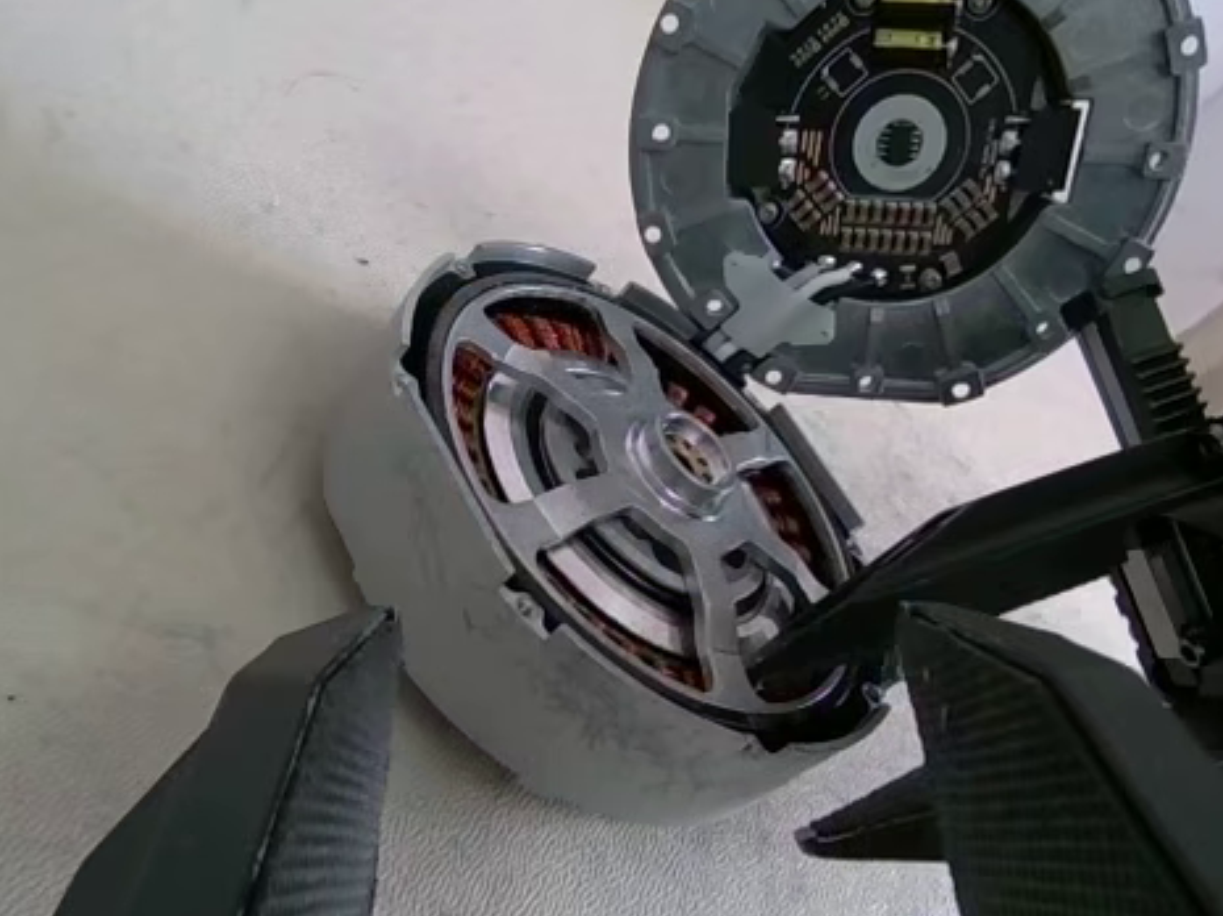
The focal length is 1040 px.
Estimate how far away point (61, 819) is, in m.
0.106
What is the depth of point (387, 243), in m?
0.207
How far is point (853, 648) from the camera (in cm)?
14.5
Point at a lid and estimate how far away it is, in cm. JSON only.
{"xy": [913, 130], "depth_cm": 17.0}
